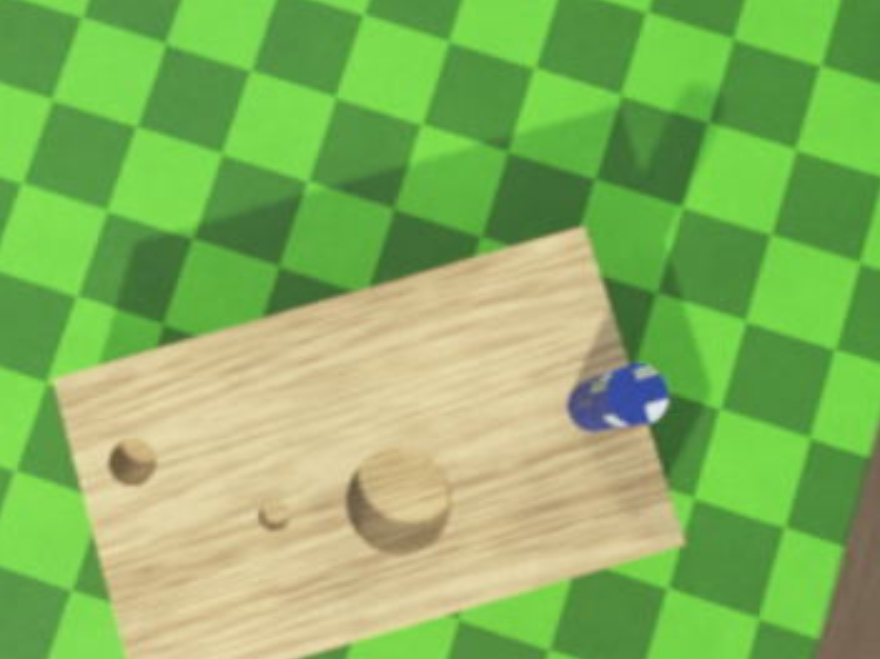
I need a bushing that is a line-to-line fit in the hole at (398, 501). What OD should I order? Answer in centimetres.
3 centimetres
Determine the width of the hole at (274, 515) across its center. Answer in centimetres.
1 centimetre
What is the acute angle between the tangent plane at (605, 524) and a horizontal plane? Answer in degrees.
0°
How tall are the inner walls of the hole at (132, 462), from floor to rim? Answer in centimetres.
1 centimetre
